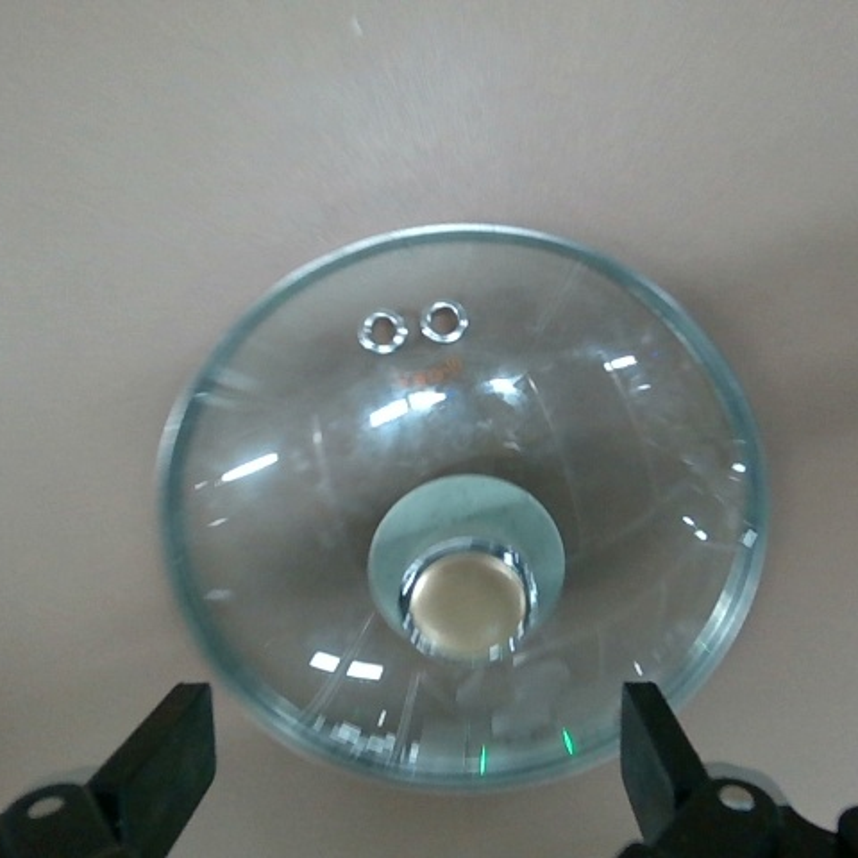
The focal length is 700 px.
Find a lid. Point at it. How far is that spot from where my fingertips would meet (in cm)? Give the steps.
Where the fingertips would meet: at (419, 698), depth ≈ 16.4 cm
Lid: at (458, 412), depth ≈ 26.2 cm
Forward = object depth − fingertip depth = 26.2 − 16.4 = 9.8 cm
Right of the fingertips ≈ 0.9 cm
Down from the fingertips ≈ -7.2 cm
Distance = √(forward² + right² + down²) = √(9.8² + 0.9² + (-7.2)²) = 12.2 cm
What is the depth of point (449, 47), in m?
0.23
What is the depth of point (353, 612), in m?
0.28
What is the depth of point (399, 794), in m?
0.31
